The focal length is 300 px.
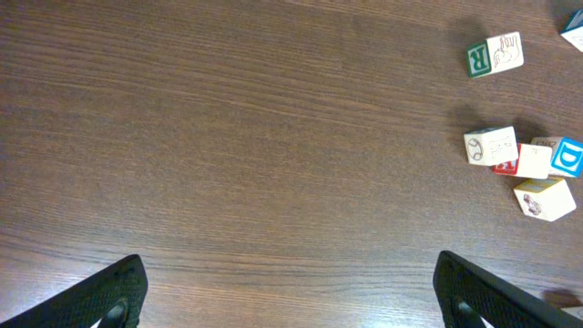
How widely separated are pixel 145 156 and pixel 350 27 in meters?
0.229

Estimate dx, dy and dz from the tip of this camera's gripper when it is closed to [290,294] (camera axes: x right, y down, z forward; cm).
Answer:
(-0.1, 9.6, 19.9)

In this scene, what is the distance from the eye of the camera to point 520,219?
0.306 metres

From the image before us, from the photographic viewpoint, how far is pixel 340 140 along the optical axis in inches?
11.33

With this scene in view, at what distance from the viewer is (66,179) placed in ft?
0.892

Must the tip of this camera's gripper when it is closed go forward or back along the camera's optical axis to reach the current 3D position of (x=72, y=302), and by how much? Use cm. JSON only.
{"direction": "back", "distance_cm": 3.1}

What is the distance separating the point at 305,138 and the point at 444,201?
0.514 ft

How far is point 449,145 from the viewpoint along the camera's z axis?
296 mm

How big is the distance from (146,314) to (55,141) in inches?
7.26

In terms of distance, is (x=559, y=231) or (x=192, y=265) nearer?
(x=192, y=265)

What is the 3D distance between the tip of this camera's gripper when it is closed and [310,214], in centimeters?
19.6

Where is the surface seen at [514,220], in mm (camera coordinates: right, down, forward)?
(232, 58, 306)

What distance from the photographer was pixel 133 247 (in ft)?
0.919

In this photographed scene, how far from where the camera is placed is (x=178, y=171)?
0.279 m

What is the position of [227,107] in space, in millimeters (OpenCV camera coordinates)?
(-61, -54, 278)

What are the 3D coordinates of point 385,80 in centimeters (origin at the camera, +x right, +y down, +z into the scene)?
(9.1, -8.2, 28.7)

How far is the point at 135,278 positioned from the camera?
89mm

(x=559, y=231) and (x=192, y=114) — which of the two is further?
(x=559, y=231)

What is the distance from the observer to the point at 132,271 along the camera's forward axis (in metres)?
0.087

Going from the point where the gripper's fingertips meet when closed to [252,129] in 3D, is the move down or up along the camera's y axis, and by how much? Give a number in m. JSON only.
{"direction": "up", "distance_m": 0.067}

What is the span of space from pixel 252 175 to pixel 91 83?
0.557 feet

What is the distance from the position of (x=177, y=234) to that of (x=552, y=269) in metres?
0.391

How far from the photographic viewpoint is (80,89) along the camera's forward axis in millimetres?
268

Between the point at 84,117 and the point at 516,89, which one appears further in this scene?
the point at 516,89

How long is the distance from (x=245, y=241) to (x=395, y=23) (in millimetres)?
257
